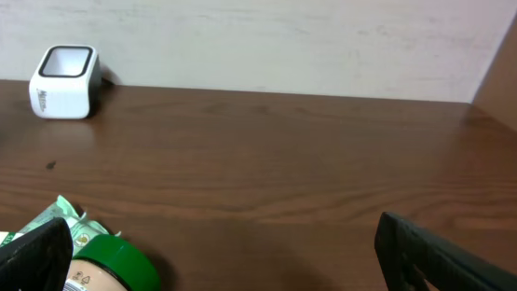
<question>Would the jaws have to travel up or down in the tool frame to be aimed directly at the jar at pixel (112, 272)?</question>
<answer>Down.</answer>
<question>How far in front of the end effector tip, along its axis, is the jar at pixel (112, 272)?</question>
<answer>2.6 inches.</answer>
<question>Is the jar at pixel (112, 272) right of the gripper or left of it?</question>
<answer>Left.</answer>
